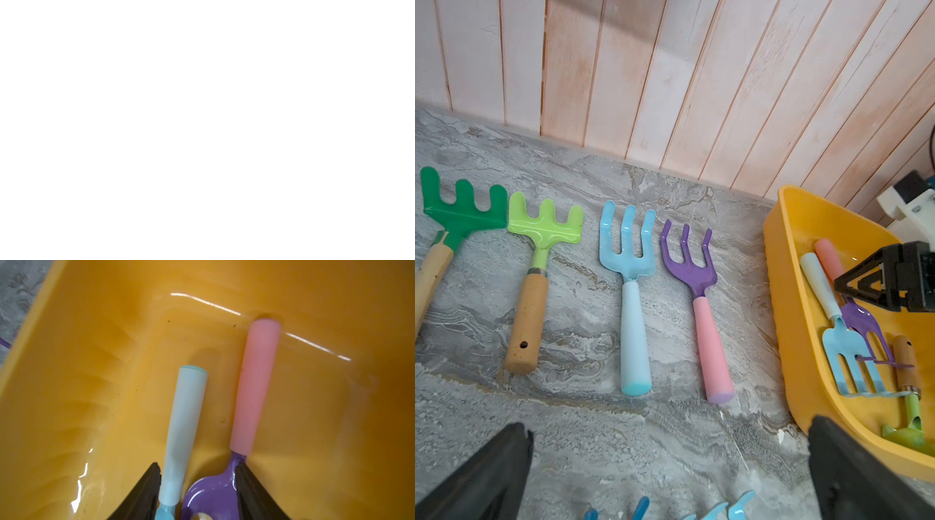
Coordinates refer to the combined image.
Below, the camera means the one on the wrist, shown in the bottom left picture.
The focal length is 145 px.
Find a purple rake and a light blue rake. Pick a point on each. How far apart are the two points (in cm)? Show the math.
Purple rake: at (253, 395), depth ≈ 10.9 cm
Light blue rake: at (186, 429), depth ≈ 10.7 cm
Offset across the image ≈ 5.5 cm
Depth offset = 10.9 − 10.7 = 0.2 cm
Total distance = √(offset across the image² + depth offset²) = √(5.5² + 0.2²) = 5.5 cm
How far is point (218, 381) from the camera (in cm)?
12.8
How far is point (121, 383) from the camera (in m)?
0.129
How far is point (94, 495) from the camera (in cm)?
12.7
